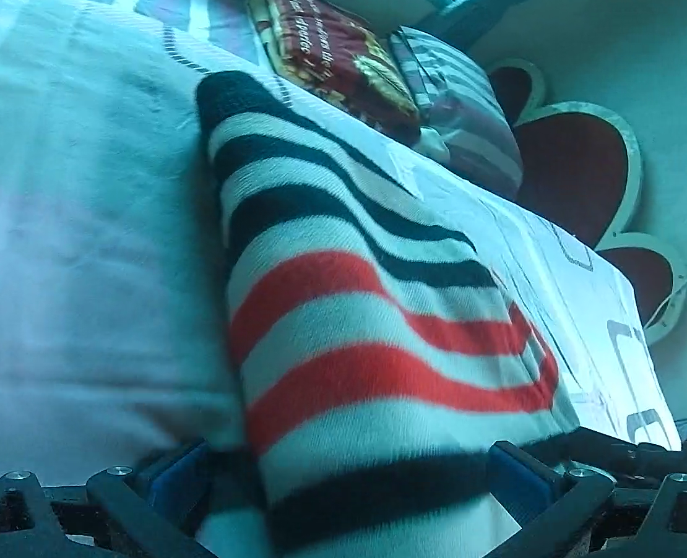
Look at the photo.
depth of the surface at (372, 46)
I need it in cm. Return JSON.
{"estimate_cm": 133.4}

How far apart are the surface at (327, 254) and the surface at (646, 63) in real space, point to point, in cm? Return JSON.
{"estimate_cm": 200.7}

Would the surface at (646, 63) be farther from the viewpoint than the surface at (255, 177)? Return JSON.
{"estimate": true}

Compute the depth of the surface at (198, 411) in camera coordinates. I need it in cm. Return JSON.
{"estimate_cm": 14.3}

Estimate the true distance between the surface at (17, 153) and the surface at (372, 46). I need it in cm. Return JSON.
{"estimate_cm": 139.5}

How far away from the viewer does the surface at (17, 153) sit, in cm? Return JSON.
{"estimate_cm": 14.3}

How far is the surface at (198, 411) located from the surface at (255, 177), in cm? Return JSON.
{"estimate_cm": 8.5}

